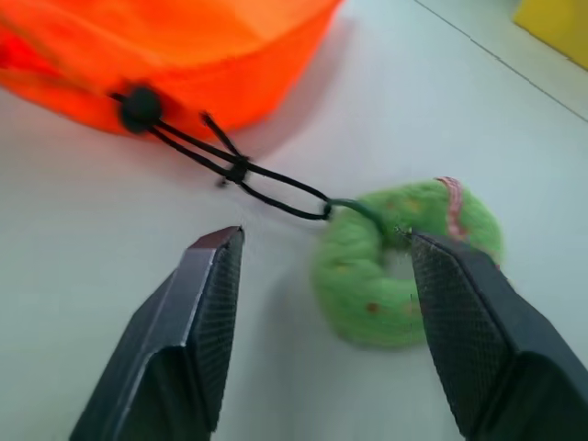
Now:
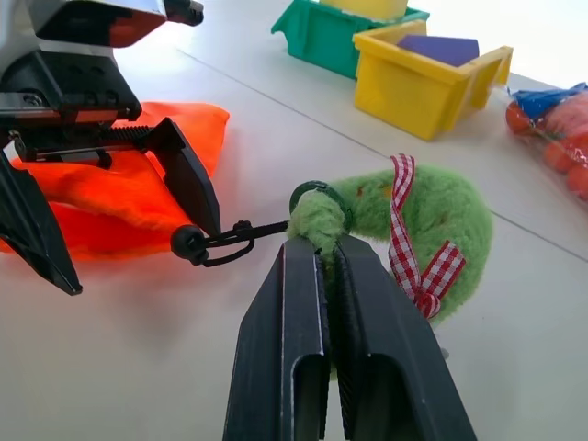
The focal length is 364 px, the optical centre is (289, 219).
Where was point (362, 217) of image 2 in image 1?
moved
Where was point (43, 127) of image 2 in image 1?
out of view
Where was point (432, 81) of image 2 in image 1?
out of view
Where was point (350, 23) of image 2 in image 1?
out of view
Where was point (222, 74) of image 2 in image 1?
out of view
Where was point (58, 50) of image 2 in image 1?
out of view
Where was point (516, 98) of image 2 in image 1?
out of view
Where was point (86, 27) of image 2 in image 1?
out of view
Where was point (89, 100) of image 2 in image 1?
out of view
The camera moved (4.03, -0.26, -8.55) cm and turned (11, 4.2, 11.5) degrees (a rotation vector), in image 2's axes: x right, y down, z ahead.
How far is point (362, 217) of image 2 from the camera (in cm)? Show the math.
Same point in image 1: it moved, so can't triangulate
Depth ≈ 10.8 cm
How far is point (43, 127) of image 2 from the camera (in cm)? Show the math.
Same point in image 1: out of view, so can't triangulate
Depth ≈ 16.1 cm
